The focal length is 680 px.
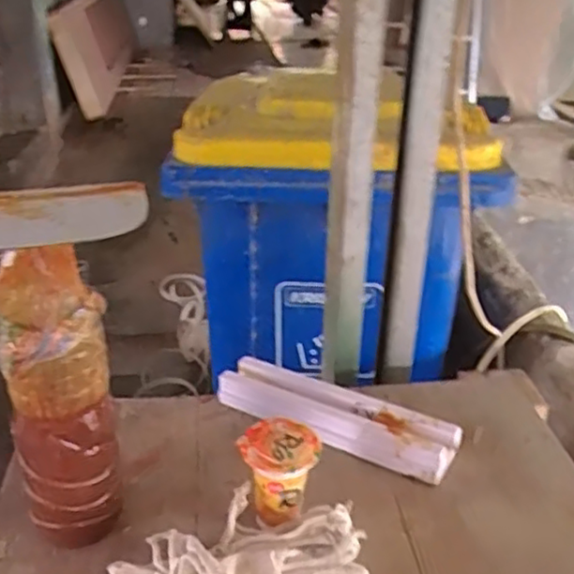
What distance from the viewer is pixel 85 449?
0.576 meters

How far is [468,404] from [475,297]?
0.444 metres

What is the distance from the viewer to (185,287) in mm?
2729

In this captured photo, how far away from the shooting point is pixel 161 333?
2576 mm

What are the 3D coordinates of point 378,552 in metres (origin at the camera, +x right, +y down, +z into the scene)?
(0.083, 0.241, 0.615)

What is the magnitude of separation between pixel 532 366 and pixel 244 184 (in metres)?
0.675

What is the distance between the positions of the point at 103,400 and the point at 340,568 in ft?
0.803

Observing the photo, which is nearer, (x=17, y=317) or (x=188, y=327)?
(x=17, y=317)

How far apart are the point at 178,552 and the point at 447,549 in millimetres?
249

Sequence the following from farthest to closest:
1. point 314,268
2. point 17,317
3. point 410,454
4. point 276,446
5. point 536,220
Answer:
1. point 536,220
2. point 314,268
3. point 410,454
4. point 276,446
5. point 17,317

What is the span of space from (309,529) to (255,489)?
61mm

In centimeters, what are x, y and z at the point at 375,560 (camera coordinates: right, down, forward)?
(7.9, 24.4, 60.6)

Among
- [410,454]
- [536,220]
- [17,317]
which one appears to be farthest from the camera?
[536,220]

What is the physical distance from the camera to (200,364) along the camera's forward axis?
2331mm

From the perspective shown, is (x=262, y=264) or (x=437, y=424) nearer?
(x=437, y=424)

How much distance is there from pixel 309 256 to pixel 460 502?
0.624 meters

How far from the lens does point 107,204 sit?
1.699 feet

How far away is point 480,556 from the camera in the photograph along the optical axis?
0.623m

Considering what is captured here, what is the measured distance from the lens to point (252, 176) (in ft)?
3.704

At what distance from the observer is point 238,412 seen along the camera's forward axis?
81.4 cm

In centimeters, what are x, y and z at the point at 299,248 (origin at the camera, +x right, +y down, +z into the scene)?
(2.2, -6.9, 122.2)

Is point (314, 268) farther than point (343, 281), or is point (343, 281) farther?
point (314, 268)

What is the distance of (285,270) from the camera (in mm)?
1253
